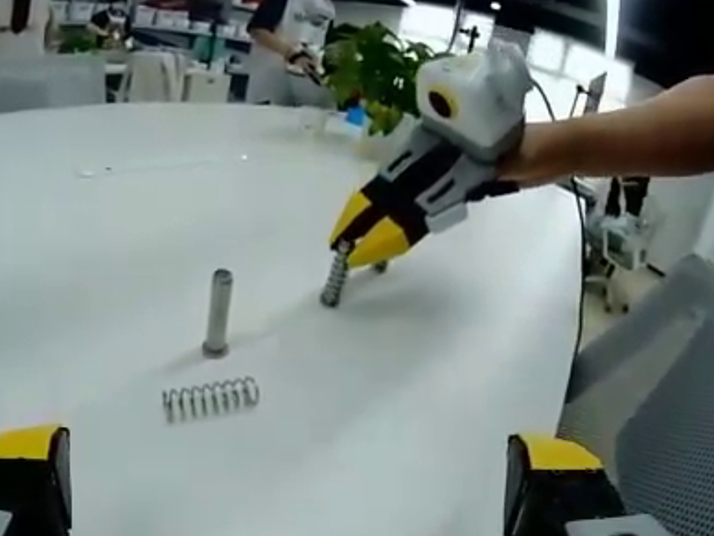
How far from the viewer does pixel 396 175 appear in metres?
0.300

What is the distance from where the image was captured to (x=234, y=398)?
20.3 centimetres

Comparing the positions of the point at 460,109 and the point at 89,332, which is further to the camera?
the point at 460,109

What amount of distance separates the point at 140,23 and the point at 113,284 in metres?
5.080

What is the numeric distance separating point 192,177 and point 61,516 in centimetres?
49.7

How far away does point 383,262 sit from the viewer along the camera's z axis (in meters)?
0.396

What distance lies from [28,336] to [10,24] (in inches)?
90.27

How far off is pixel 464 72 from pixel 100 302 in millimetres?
301

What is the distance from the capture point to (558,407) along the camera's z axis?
27.2cm

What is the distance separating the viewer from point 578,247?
73.4cm

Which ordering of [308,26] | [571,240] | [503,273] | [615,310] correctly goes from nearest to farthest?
[503,273]
[571,240]
[308,26]
[615,310]

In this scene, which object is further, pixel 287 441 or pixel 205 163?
pixel 205 163

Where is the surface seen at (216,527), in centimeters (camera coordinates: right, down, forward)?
(-5.7, 11.5, 13.5)

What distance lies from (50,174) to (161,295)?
1.048ft

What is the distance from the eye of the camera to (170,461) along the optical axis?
15.6cm

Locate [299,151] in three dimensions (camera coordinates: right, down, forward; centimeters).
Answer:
(-11.6, -24.0, 77.3)

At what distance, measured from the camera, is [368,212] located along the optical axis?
29.8cm

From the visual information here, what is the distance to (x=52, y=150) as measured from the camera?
46.2 cm

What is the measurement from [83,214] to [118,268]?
0.116 meters

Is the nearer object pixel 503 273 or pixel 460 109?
pixel 460 109

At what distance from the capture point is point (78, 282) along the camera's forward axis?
23.9cm

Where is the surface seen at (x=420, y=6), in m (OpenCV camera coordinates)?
(1.038, -3.651, 4.568)

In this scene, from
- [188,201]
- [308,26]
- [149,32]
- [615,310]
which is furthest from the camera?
[149,32]
